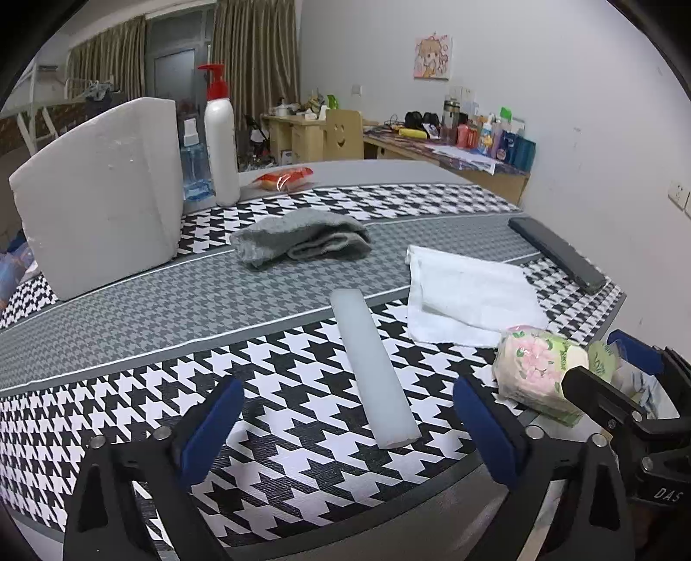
Need the closer of the red packet and the grey sock to the camera.
the grey sock

Is it the folded white towel or the blue spray bottle at (194, 168) that's farther from the camera?
the blue spray bottle

At what distance from the camera does the white pump bottle at (221, 138) appear? (in centimetres)
25.1cm

What's the white foam stick's width? (in centimetres)
2.1cm

